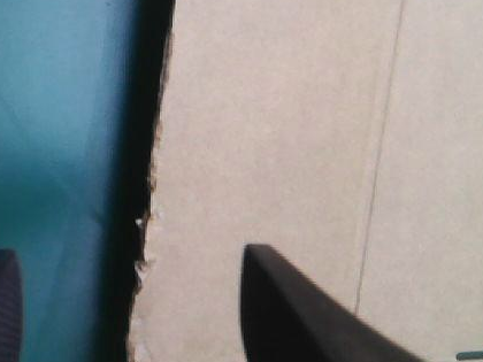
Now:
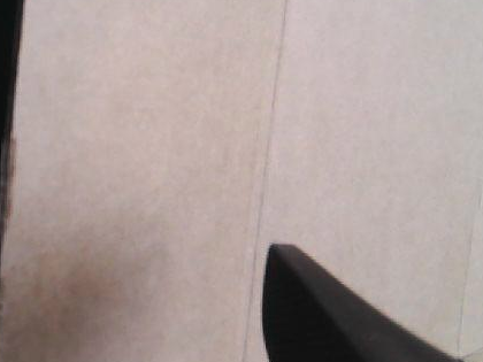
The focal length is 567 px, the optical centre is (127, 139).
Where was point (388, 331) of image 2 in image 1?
on the gripper
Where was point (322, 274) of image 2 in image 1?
on the gripper
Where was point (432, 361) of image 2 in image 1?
on the gripper
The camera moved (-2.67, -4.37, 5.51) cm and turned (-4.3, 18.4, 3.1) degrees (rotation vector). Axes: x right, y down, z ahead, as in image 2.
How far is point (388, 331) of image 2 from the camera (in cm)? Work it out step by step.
In image 1: it moves with the camera, so can't triangulate
Estimated depth ≈ 8.4 cm
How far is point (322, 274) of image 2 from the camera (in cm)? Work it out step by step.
In image 1: it moves with the camera, so can't triangulate
Estimated depth ≈ 10.2 cm
